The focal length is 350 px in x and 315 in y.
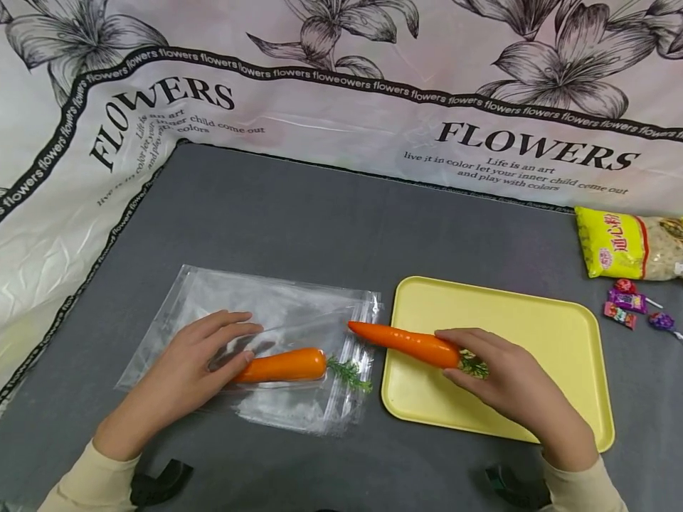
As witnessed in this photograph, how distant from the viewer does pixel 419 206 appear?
24.15 inches

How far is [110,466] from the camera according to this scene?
1.039ft

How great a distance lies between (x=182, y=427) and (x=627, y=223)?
0.75m

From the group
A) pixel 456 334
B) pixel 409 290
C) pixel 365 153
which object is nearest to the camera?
pixel 456 334

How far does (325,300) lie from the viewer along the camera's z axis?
51.1 cm

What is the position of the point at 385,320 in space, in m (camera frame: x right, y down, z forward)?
(0.065, 0.104, 0.501)

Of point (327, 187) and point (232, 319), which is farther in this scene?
point (327, 187)

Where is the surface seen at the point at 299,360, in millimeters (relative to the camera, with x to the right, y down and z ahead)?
(-54, 150, 448)

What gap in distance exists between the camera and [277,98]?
53.5cm

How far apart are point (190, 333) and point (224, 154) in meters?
0.41

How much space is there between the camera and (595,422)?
440mm

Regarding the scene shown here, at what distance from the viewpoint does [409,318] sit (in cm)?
50.2

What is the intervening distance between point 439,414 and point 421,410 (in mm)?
24

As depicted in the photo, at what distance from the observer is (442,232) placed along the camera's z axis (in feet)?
1.92

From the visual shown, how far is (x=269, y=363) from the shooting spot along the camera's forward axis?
1.483 feet

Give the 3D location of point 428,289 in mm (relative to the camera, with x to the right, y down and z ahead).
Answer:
(130, 55, 511)

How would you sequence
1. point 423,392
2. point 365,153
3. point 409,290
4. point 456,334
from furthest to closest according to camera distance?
point 365,153 > point 409,290 > point 423,392 > point 456,334

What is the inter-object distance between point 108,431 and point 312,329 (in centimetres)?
23.9

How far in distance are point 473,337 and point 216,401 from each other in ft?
1.11

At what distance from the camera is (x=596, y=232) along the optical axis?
55.4 centimetres

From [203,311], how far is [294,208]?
0.23 m

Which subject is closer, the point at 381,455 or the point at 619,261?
the point at 381,455

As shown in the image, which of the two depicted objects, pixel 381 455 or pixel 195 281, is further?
pixel 195 281
